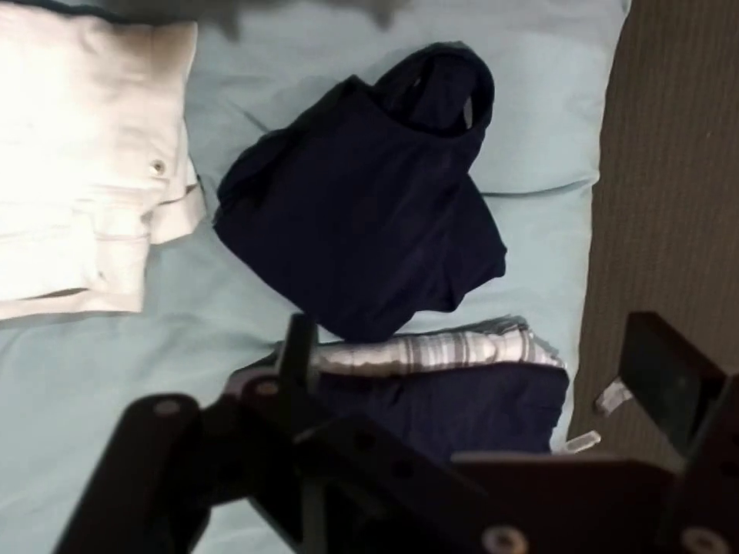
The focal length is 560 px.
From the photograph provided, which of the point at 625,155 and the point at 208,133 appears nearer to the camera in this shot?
the point at 208,133

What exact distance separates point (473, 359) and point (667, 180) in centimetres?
128.1

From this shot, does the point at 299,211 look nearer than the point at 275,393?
No

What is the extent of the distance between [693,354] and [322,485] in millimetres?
93

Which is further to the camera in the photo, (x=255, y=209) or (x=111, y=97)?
(x=255, y=209)

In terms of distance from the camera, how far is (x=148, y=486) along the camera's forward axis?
0.284 ft

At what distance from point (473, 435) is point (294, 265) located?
0.779 ft

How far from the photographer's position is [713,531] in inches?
2.79

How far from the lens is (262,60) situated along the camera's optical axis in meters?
0.407

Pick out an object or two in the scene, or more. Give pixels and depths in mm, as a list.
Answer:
- navy shirt (366, 208): 417 mm

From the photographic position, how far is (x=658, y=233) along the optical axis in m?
1.594

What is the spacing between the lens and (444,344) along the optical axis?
521 millimetres

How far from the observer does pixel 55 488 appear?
48.9cm

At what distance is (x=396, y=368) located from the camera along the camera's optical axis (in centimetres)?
50.4

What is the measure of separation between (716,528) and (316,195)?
358 millimetres

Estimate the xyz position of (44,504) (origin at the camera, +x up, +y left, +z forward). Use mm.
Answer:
(-199, 284, 492)

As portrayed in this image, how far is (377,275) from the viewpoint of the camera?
0.441m

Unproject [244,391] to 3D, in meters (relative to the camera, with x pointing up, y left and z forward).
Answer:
(-0.023, 0.025, 0.114)
